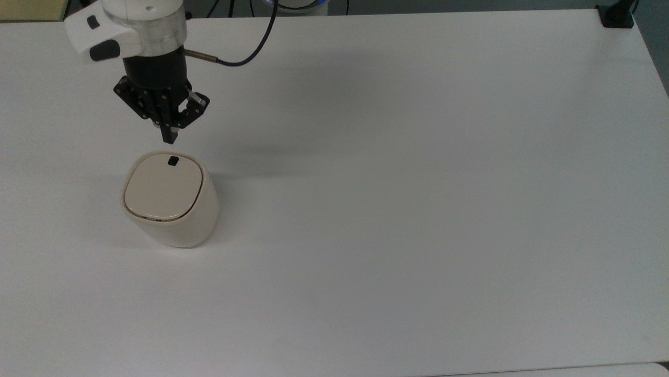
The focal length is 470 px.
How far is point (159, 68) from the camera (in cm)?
55.7
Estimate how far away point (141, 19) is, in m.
0.496
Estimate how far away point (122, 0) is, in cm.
48.0
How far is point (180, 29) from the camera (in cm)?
53.5
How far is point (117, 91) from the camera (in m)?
0.627
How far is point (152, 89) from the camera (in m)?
0.577
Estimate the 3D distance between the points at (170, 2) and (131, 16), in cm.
4.2
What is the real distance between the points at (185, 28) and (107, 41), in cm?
8.9
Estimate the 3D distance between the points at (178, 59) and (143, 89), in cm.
7.7
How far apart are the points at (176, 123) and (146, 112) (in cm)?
4.5
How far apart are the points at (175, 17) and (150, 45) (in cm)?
4.2
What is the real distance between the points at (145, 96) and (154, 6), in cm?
15.5
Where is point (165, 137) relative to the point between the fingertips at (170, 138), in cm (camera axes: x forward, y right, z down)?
-1.6, -0.1, 0.1
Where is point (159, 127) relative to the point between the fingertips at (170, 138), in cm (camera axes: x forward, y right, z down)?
-2.5, -0.7, -1.3
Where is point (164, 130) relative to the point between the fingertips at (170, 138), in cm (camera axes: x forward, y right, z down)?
-2.8, 0.1, -0.9
